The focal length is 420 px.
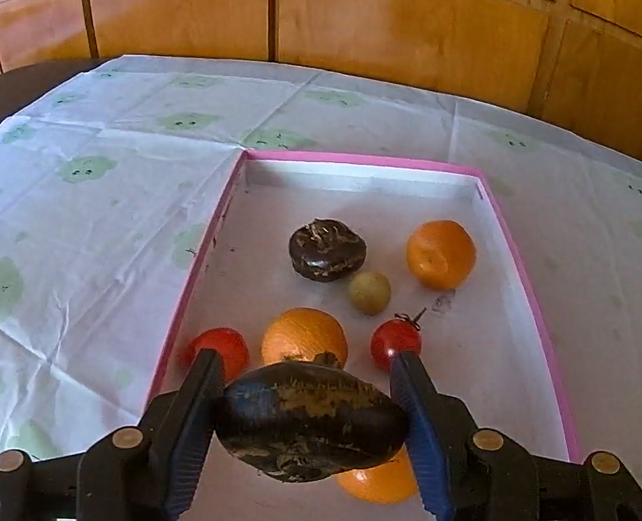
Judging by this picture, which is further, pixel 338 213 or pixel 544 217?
pixel 544 217

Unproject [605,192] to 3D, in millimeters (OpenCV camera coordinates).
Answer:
(308, -70, 364)

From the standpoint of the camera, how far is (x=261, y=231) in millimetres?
280

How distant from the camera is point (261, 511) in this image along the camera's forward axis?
153 mm

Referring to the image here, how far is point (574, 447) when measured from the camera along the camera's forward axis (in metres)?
0.15

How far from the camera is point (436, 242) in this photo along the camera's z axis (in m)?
0.23

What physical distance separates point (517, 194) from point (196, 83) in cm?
40.2

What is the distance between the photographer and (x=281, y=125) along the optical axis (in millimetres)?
393

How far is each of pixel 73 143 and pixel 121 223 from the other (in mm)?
175

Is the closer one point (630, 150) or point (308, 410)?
point (308, 410)

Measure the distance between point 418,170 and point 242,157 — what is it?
0.438ft

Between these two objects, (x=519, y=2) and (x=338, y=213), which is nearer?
(x=338, y=213)

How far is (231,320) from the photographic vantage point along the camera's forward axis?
22.6 centimetres

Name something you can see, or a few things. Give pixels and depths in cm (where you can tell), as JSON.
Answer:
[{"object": "small yellow-green fruit", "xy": [370, 293], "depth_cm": 22.3}, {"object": "pink-rimmed tray", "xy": [531, 290]}]

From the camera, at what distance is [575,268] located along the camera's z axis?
10.96 inches

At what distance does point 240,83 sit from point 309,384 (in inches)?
18.41

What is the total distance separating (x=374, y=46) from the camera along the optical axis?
1.649 feet

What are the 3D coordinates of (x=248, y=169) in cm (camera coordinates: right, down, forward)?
(-5.5, -7.0, 30.9)
